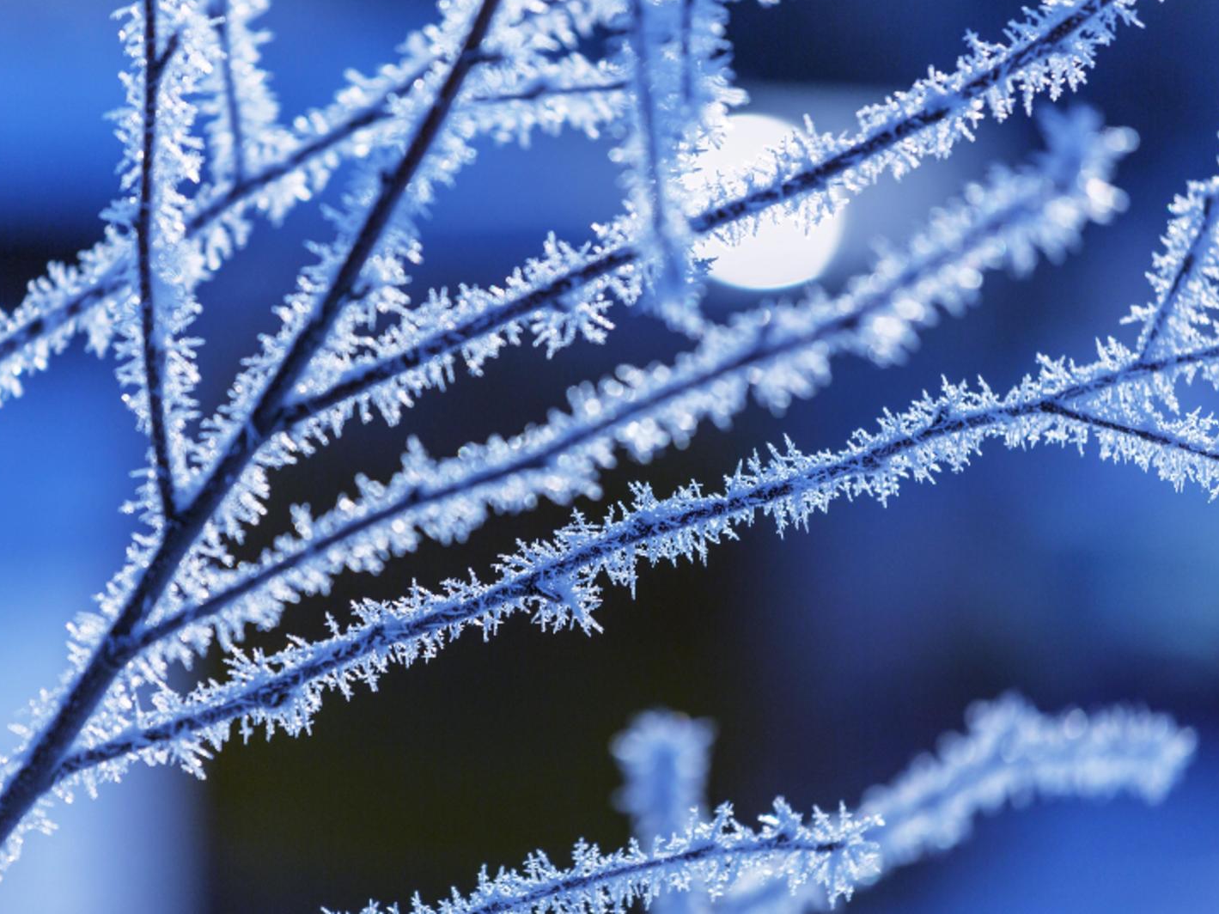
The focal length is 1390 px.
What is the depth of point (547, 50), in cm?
15.2
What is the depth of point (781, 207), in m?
0.146
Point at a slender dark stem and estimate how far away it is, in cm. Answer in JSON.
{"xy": [643, 533], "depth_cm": 15.0}
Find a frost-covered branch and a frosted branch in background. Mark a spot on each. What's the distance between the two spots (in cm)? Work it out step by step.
Frost-covered branch: at (776, 500), depth: about 15.1 cm
Frosted branch in background: at (685, 385), depth: about 13.3 cm
Gap across the image: about 1.6 cm
Depth gap = 15.1 - 13.3 = 1.8 cm
Straight-line distance = sqrt(gap across the image^2 + depth gap^2) = sqrt(1.6^2 + 1.8^2) = 2.4 cm
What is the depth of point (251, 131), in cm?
16.3
